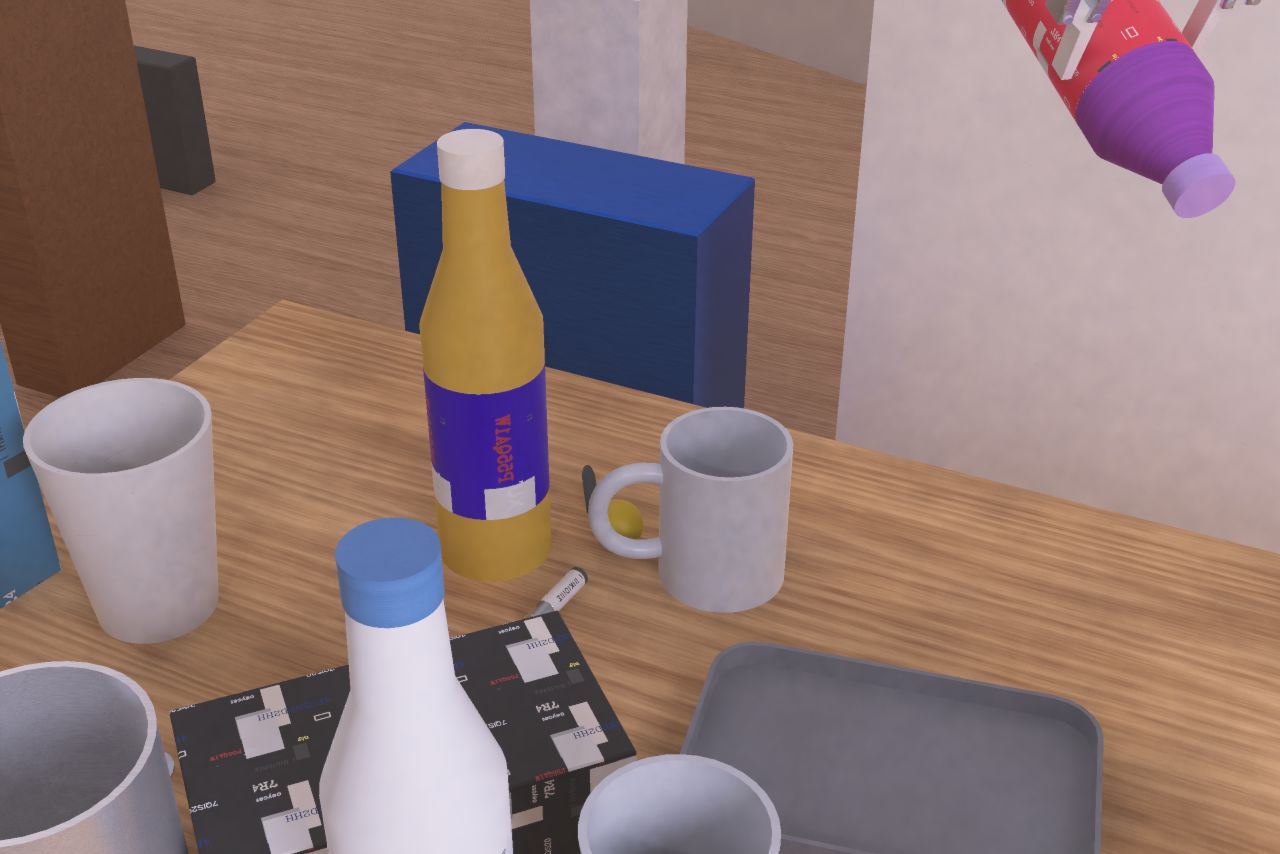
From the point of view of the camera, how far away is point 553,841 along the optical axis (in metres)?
0.607

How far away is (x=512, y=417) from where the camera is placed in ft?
2.406

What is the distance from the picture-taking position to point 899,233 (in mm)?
2054

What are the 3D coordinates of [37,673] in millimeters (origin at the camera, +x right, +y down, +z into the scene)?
(-226, 93, 567)

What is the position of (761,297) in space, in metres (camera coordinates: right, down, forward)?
(0.244, -0.260, 3.026)

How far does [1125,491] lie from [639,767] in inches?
67.48

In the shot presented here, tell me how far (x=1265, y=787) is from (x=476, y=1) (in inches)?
167.87

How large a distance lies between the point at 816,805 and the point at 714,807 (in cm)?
13.1

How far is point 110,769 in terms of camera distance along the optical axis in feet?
1.953

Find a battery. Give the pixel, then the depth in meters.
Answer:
[560,593], 0.761 meters

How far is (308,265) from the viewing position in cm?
313.8

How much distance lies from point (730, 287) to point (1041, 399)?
45.7cm

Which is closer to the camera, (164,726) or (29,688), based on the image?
(29,688)

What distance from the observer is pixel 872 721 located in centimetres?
69.6

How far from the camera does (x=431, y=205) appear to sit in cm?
208.9

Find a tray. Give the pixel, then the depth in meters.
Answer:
(901, 755), 0.678 meters

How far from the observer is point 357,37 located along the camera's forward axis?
4322 millimetres

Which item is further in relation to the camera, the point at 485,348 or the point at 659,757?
the point at 485,348

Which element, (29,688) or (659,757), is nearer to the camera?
(659,757)
